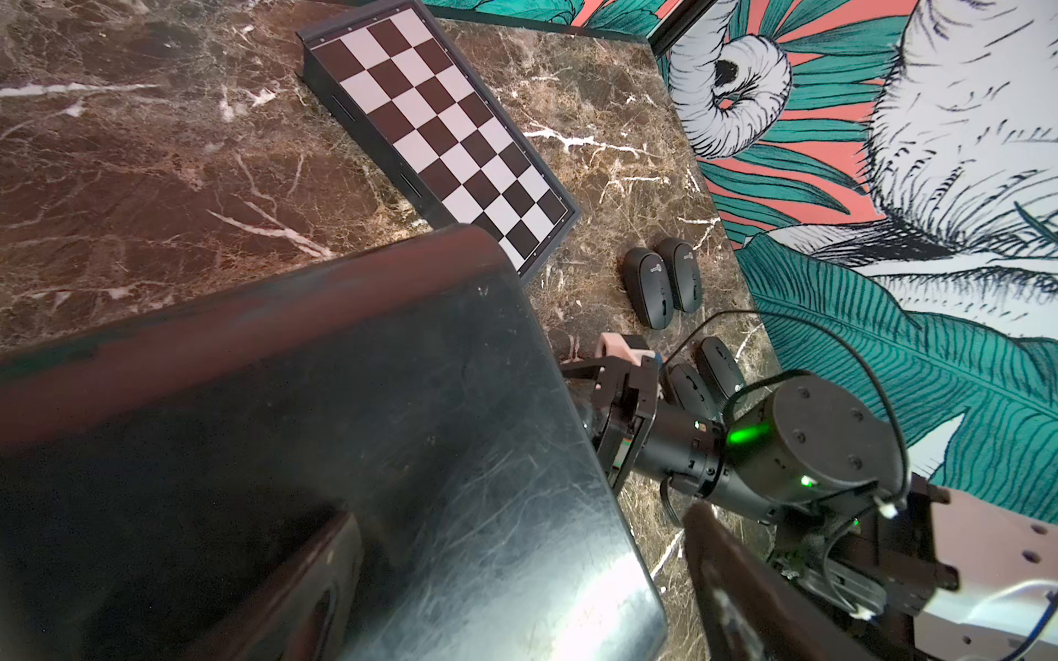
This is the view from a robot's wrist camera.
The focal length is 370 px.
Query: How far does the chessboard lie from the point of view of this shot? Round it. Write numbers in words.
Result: thirteen inches
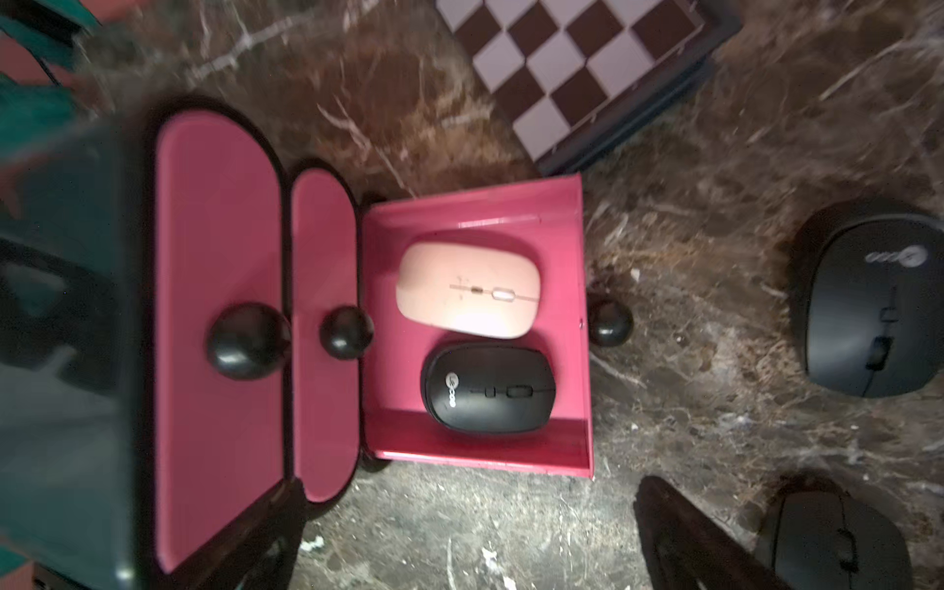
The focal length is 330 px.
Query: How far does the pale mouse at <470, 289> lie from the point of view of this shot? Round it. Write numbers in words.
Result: nine inches
